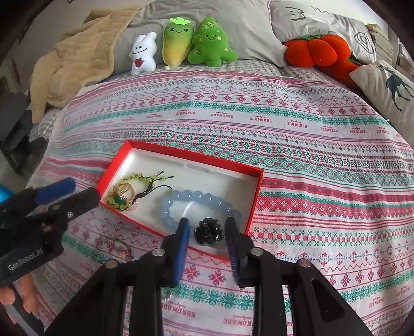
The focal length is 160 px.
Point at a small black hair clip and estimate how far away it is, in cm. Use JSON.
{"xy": [208, 230], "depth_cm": 12.0}
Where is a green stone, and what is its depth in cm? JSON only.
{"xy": [119, 199], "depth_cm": 15.9}
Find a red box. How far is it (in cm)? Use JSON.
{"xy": [196, 154], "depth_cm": 17.1}
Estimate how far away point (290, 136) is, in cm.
24.7
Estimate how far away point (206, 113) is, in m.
0.28
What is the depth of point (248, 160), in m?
0.22
